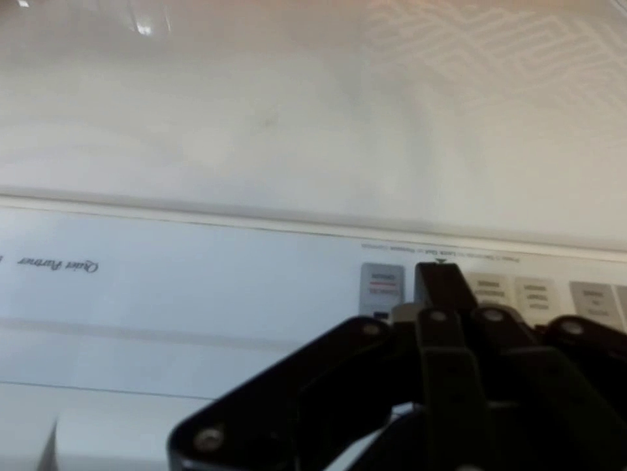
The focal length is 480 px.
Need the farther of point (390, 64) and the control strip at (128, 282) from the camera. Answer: Point (390, 64) is further away.
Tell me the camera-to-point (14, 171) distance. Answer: It's 23.5 centimeters away.
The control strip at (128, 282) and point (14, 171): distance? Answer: Straight line: 9.7 centimeters.
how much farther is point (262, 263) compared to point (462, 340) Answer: Point (262, 263) is farther by 8.2 centimeters.
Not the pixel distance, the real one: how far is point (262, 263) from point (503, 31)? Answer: About 33.7 centimeters, straight-line.
